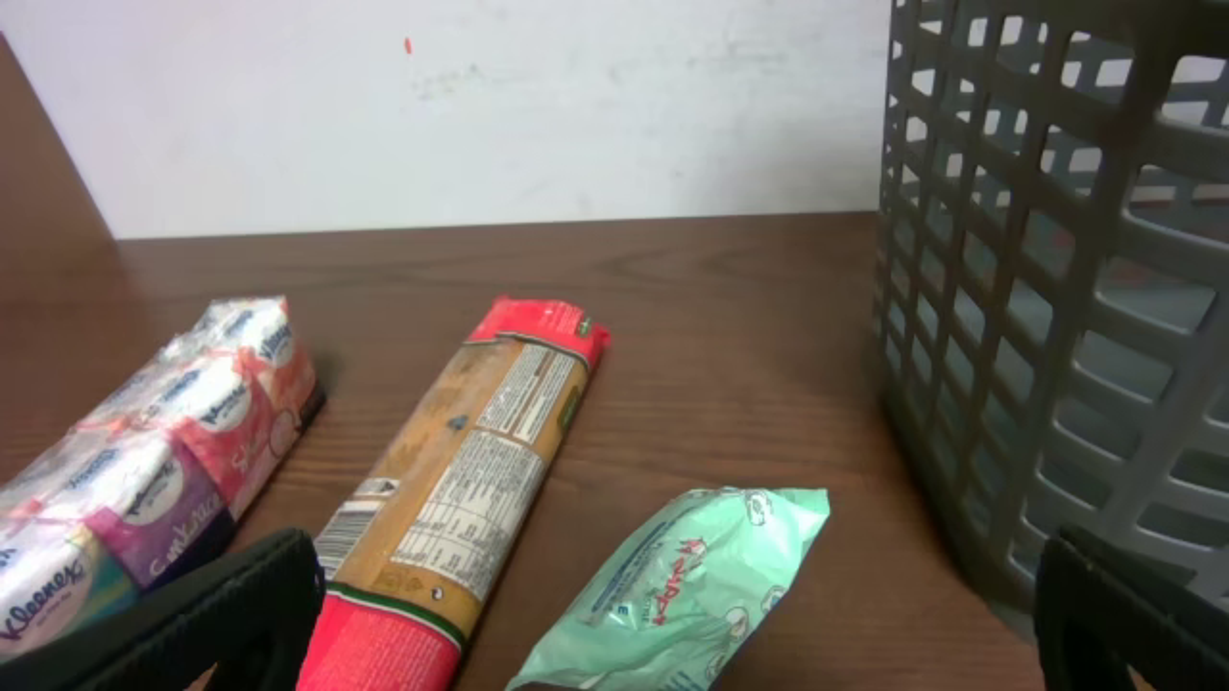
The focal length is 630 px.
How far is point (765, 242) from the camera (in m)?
0.555
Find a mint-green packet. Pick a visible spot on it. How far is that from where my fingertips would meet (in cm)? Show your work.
Where the fingertips would meet: at (612, 567), depth ≈ 9.5 cm
Mint-green packet: at (684, 592), depth ≈ 22.2 cm
Forward = object depth - fingertip depth = 22.2 - 9.5 = 12.7 cm
Right of the fingertips ≈ 2.5 cm
Down from the fingertips ≈ 5.4 cm
Distance = sqrt(forward^2 + right^2 + down^2) = sqrt(12.7^2 + 2.5^2 + 5.4^2) = 14.0 cm
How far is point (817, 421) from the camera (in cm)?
36.1
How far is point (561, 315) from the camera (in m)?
0.407
